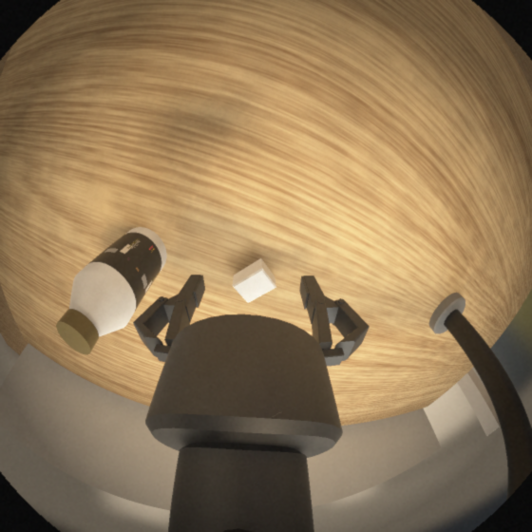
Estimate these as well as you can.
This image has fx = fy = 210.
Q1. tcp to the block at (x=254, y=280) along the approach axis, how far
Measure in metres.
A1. 0.023 m in the pointing direction.

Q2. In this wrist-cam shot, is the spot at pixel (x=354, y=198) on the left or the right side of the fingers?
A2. Right, that's it.

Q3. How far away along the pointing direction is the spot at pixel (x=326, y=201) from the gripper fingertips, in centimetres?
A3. 4.9 cm in the pointing direction.

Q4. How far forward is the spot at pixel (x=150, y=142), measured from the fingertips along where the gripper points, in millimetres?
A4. I'd say 40 mm.

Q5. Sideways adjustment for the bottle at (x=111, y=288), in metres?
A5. 0.093 m left.

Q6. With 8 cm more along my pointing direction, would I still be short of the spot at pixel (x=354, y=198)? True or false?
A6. False.

